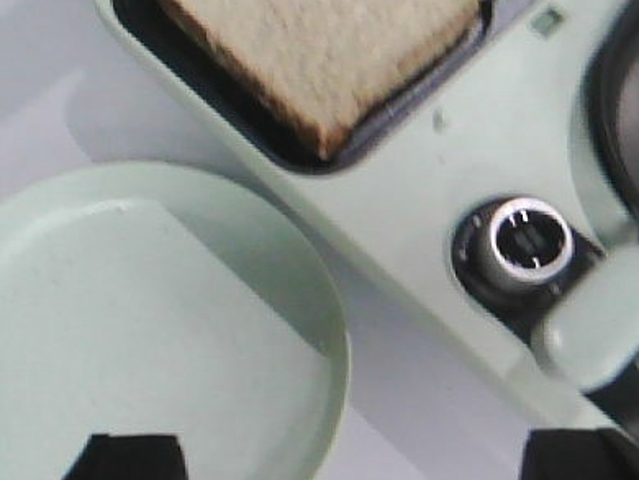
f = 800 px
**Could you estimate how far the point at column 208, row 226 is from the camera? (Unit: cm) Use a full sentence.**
The point at column 208, row 226 appears at a camera distance of 37.0 centimetres.

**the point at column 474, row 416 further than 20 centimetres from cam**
yes

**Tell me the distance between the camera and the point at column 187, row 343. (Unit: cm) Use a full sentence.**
The distance between the lens and the point at column 187, row 343 is 35.5 centimetres.

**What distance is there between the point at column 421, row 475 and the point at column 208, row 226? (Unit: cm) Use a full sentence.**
The Euclidean distance from the point at column 421, row 475 to the point at column 208, row 226 measures 14.6 centimetres.

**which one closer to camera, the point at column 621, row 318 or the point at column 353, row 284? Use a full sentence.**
Of the two, the point at column 621, row 318 and the point at column 353, row 284, the one nearest the camera is the point at column 621, row 318.

